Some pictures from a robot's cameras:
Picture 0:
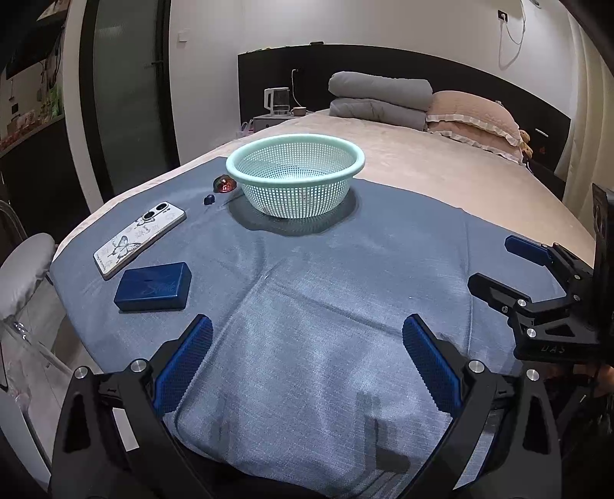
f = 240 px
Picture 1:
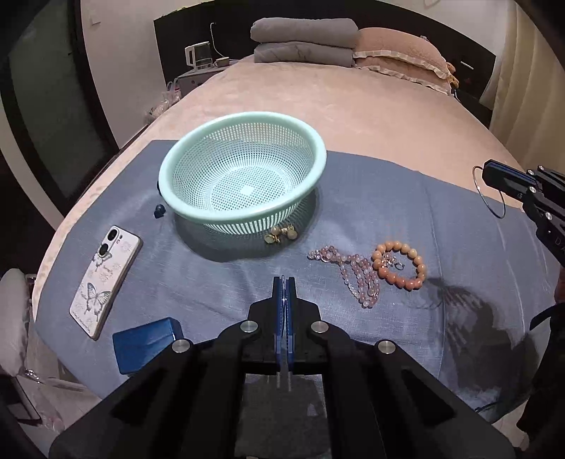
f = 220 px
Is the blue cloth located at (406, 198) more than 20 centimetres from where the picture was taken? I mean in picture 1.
yes
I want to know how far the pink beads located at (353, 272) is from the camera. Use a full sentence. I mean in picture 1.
From the lens, the pink beads located at (353, 272) is about 23.1 centimetres away.
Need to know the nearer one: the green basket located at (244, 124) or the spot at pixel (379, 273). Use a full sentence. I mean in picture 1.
Weighing the green basket located at (244, 124) against the spot at pixel (379, 273) for camera distance, the nearer is the spot at pixel (379, 273).
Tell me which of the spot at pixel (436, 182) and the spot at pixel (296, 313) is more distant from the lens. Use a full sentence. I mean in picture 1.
Of the two, the spot at pixel (436, 182) and the spot at pixel (296, 313), the farther is the spot at pixel (436, 182).
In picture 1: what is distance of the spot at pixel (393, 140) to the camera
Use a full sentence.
The spot at pixel (393, 140) lies at roughly 40.6 centimetres from the camera.
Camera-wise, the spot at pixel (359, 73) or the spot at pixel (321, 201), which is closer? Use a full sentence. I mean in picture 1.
Comparing the spot at pixel (359, 73) and the spot at pixel (321, 201), the smaller distance from the camera belongs to the spot at pixel (321, 201).
